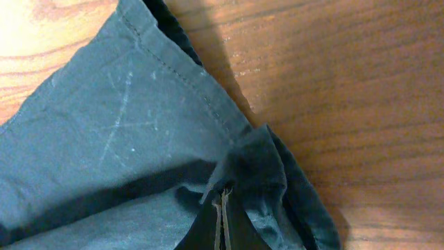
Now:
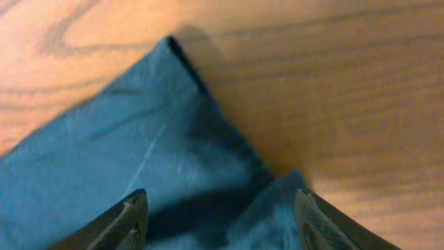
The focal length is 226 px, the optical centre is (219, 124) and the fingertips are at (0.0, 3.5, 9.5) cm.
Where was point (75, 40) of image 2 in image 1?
[63, 1]
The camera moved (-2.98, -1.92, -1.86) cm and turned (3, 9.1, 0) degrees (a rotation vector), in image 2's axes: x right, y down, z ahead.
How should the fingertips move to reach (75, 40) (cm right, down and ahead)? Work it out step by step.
In image 1: (63, 1)
Lens distortion: small
With the camera's turn undone = (63, 1) rotated by (-3, -9.1, 0) degrees = (9, 1)
Parallax in x = 9 − 75 = -66 px
Pixels from centre = 9 − 219 = -210 px
Depth = (focal length × move right − pixels from centre × move ahead) / parallax = (226 × (-2.98) − (-210) × (-1.86)) / (-66) = (-673.48 − 390.6) / (-66) = -1064.08 / (-66) = 16.1 cm
Right of the camera = (x − centre x) × depth / focal length = (75 − 219) × 16.1 / 226 = -10.3 cm
Down from the camera = (y − centre y) × depth / focal length = (40 − 124) × 16.1 / 226 = -6.0 cm
From the fingertips = (right, down, depth) − fingertips = (-10.3, -6.0, 16.1) − (0.0, 3.5, 9.5) = (-10.3, -9.5, 6.6) cm
Between the fingers? no
